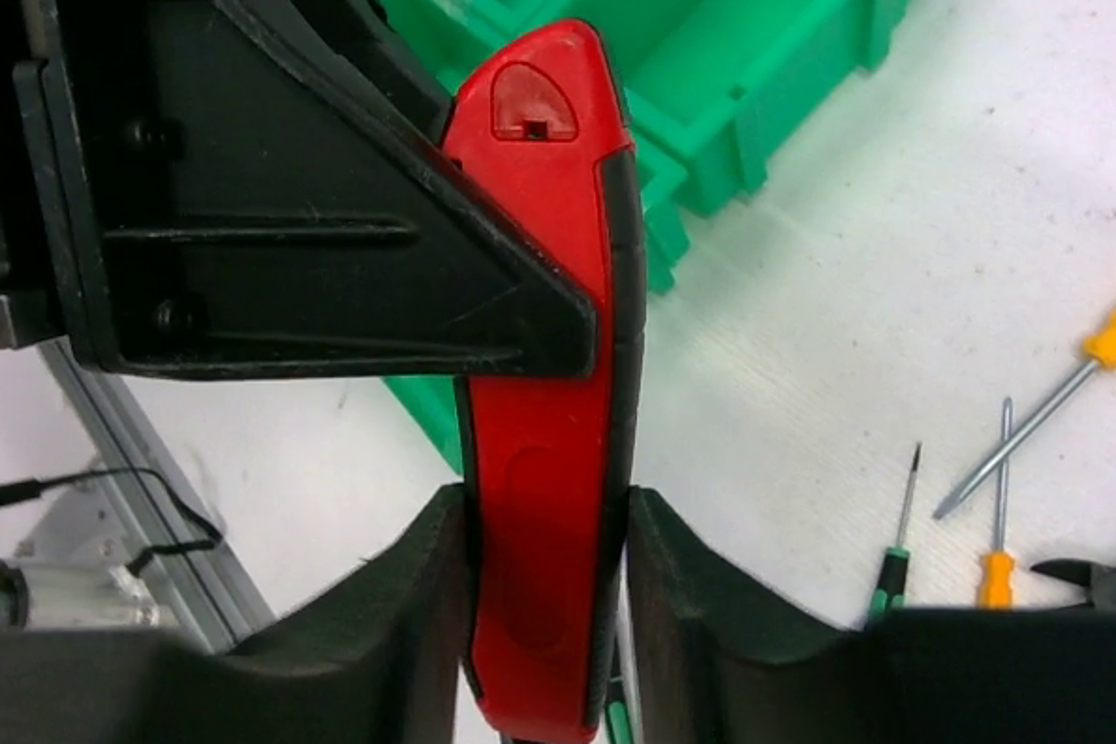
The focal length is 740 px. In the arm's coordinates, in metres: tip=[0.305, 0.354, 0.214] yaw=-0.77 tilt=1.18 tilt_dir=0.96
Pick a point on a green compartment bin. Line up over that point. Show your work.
Green compartment bin: at (735, 32)
Going straight down, the gripper lands at: (544, 506)
Offset right in the picture ~ 0.033 m
Offset up in the picture ~ 0.289 m
Picture right, in the arm's axes = (cos(yaw), sin(yaw)) = (cos(-0.77), sin(-0.77)) = (0.718, -0.696)
Picture up, in the arm's axes = (-sin(yaw), cos(yaw)) = (0.696, 0.718)
Move = offset right * picture right + offset up * picture up = 0.033 * (0.718, -0.696) + 0.289 * (0.696, 0.718) = (0.225, 0.185) m
Goal = tip + move = (0.305, 0.354) + (0.225, 0.185) = (0.530, 0.539) m
Length of the move = sqrt(0.225**2 + 0.185**2) = 0.291 m
Lined up already (within 0.02 m)? 0.291 >= 0.02, so no
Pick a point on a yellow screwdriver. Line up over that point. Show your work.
Yellow screwdriver: at (1111, 348)
Going straight down, the gripper lands at: (544, 506)
Offset right in the picture ~ 0.167 m
Offset up in the picture ~ 0.082 m
Picture right, in the arm's axes = (cos(yaw), sin(yaw)) = (cos(-0.77), sin(-0.77)) = (0.718, -0.696)
Picture up, in the arm's axes = (-sin(yaw), cos(yaw)) = (0.696, 0.718)
Move = offset right * picture right + offset up * picture up = 0.167 * (0.718, -0.696) + 0.082 * (0.696, 0.718) = (0.177, -0.057) m
Goal = tip + move = (0.305, 0.354) + (0.177, -0.057) = (0.482, 0.297) m
Length of the move = sqrt(0.177**2 + (-0.057)**2) = 0.186 m
Lined up already (within 0.02 m)? 0.186 >= 0.02, so no
